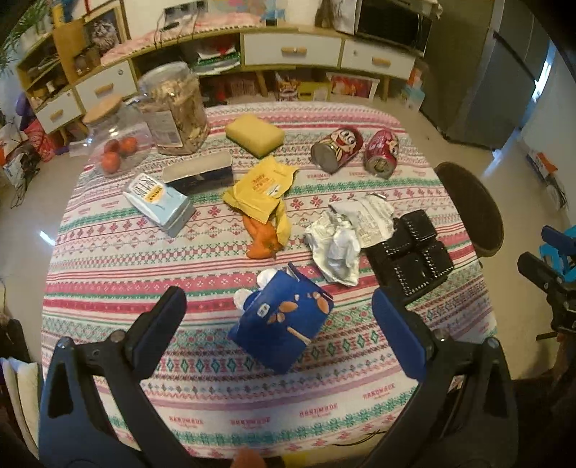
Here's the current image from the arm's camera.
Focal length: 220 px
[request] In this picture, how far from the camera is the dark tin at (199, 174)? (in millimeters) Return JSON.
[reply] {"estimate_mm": 260}
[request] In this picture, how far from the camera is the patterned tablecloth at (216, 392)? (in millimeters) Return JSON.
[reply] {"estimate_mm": 174}
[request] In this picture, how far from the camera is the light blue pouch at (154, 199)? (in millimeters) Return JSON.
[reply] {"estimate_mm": 250}
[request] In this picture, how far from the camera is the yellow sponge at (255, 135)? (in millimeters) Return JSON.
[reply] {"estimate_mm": 330}
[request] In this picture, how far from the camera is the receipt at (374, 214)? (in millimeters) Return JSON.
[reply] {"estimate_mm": 253}
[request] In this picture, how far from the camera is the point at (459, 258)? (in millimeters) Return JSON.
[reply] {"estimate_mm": 268}
